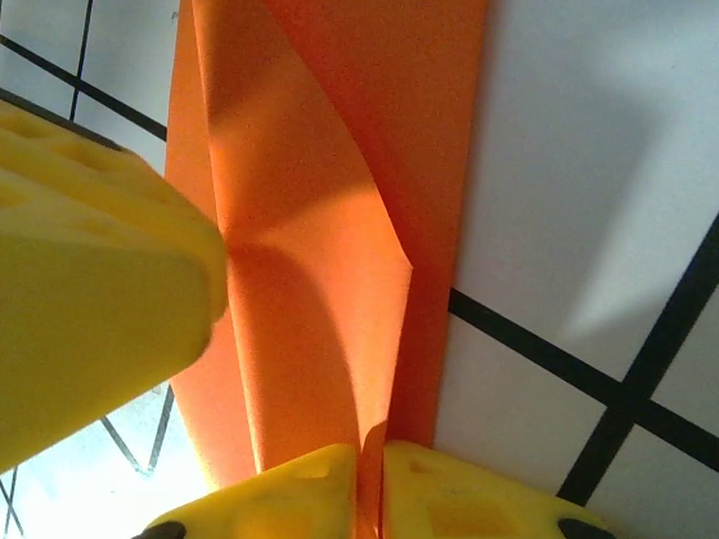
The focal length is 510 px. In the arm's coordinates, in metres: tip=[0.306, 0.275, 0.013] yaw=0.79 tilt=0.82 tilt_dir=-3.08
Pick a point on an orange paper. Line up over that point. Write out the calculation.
Orange paper: pixel (324, 80)
Where the gripper would land: (384, 462)
Offset right in the picture ~ -0.005 m
Offset up in the picture ~ 0.074 m
Picture right, in the arm's axes = (cos(yaw), sin(yaw)) = (cos(0.79), sin(0.79)) = (0.704, 0.710)
Picture up, in the arm's axes = (-sin(yaw), cos(yaw)) = (-0.710, 0.704)
Move = offset right * picture right + offset up * picture up = -0.005 * (0.704, 0.710) + 0.074 * (-0.710, 0.704) = (-0.056, 0.049) m
Target = tip + move = (0.306, 0.275) + (-0.056, 0.049) = (0.250, 0.324) m
Distance to move = sqrt((-0.056)**2 + 0.049**2) = 0.074 m
Lined up before moving (within 0.02 m)? 0.074 >= 0.02, so no
